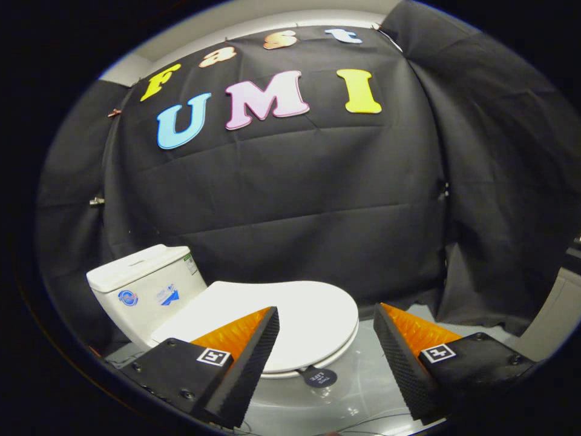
Point (485,153) is it farther from camera than point (476,268)?

No

farther from camera: the black cloth wall near (310,194) or point (374,363)?

black cloth wall near (310,194)

Based on this photo, what's the distance between point (176,305) and the black cloth wall near (310,194), in millimeters? A rough figure will do.

604

In terms of distance to the camera, which is greater: point (176,305) or point (275,88)?

point (275,88)

What's the camera depth reading for point (292,172), in millimeters? A rough figure will do.

731

From where this photo was taken, how far away is point (364,85), in millimeters? A rough figure will do.

643

